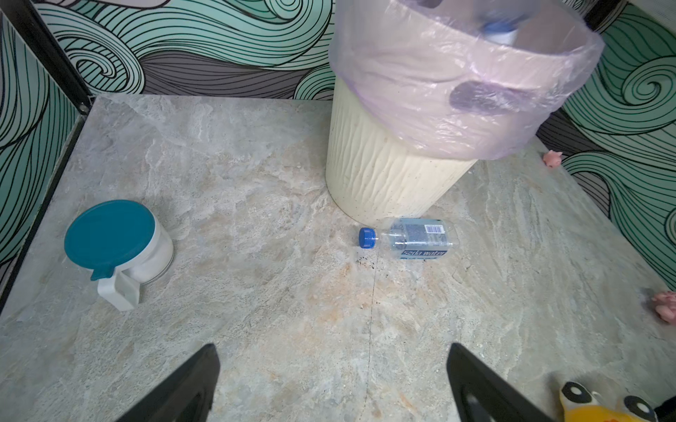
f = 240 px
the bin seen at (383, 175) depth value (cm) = 32
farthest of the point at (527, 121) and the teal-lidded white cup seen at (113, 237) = teal-lidded white cup seen at (113, 237)
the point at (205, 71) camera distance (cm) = 53
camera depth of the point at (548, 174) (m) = 0.62
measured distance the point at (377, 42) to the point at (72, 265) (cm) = 46
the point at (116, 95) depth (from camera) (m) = 0.49
